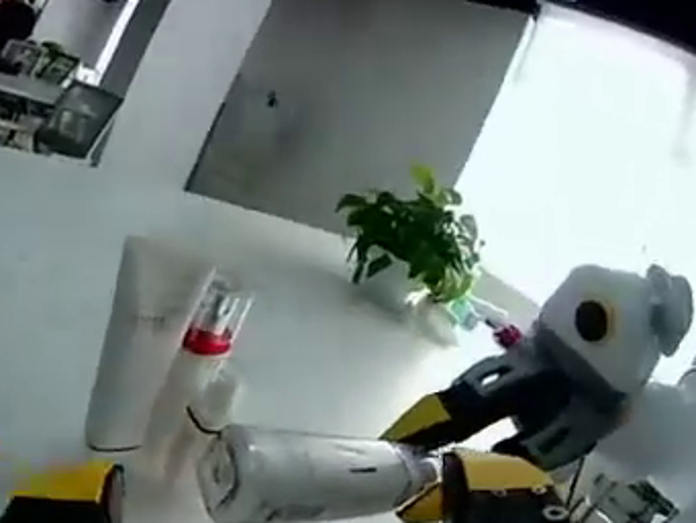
the red collar seen at 209,346 to point 507,66 straight line: 2.88 m
the potted plant seen at 413,238–point 458,462 distance: 0.94 m
the red collar seen at 209,346/point 458,462 farther from lens: the red collar seen at 209,346
viewer distance to point 484,487: 0.09 m
depth reading for point 188,154: 2.94 m
the potted plant seen at 413,238 distance from viewpoint: 1.03 m
